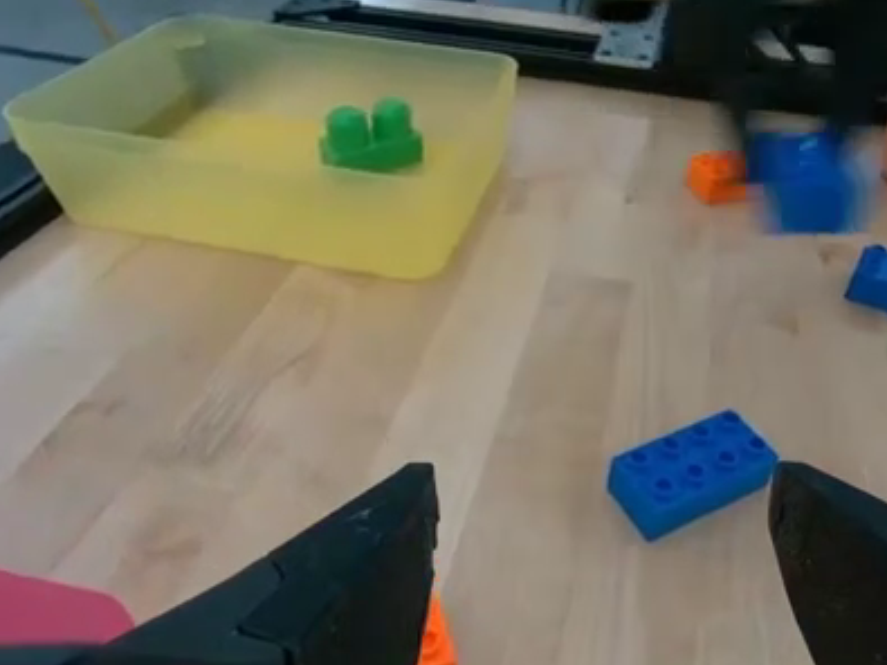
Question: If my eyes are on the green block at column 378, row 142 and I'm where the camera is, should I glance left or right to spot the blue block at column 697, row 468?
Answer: right

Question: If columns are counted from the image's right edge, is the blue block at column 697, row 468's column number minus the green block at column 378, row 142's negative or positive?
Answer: negative

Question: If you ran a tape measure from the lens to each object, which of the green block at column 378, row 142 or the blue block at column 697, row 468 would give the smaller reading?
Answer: the blue block

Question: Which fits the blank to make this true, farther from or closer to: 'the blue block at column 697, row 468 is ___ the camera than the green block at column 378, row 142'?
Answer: closer to

